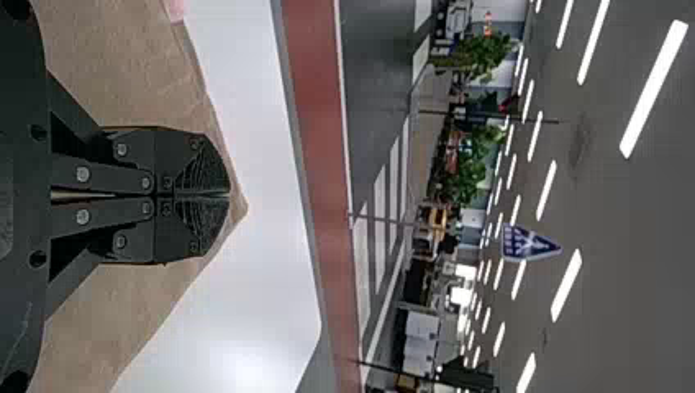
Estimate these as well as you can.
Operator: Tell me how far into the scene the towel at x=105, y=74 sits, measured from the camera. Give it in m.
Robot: 0.292 meters.
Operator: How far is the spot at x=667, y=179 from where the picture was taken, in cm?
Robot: 287.1 centimeters.
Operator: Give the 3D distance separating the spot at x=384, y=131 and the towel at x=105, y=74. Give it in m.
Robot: 4.734 meters.
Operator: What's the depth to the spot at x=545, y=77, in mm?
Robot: 8132 millimeters.
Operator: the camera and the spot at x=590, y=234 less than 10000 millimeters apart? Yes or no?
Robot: Yes.
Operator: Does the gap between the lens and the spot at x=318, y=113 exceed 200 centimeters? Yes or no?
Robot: Yes.
